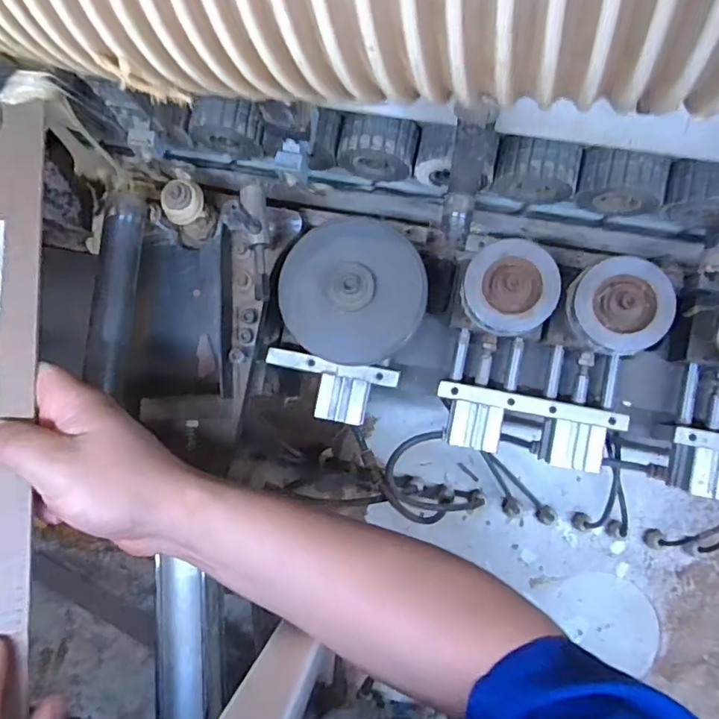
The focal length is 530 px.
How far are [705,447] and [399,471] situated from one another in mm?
325

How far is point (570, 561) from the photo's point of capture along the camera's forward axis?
2.095 feet

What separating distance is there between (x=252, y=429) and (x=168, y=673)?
0.969 feet

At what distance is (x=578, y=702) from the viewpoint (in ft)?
0.913

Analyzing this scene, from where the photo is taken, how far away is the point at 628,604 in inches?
24.79

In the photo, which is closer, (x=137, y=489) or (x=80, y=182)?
(x=137, y=489)

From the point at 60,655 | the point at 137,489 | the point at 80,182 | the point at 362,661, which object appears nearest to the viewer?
the point at 137,489

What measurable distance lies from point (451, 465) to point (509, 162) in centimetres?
38.6

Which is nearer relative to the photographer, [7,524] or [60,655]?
[7,524]

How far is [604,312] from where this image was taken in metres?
0.416

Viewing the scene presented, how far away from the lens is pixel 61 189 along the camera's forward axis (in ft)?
1.468

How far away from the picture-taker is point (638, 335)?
0.413 metres

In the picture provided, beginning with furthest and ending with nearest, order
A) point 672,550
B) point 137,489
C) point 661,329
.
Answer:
point 672,550 → point 661,329 → point 137,489

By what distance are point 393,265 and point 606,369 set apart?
0.224 meters

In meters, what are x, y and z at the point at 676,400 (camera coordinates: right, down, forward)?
(0.291, 0.038, 0.489)

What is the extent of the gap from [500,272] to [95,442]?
31.4cm

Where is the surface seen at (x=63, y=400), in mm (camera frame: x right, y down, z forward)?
(-172, 24, 309)

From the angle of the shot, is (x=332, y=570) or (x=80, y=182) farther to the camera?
(x=80, y=182)

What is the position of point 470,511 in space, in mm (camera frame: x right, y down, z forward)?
(136, 187, 654)

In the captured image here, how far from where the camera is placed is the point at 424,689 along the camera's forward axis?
0.318m

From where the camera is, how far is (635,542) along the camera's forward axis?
0.631 meters

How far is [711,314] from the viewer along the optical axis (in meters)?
0.452

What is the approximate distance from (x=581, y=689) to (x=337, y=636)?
5.43 inches
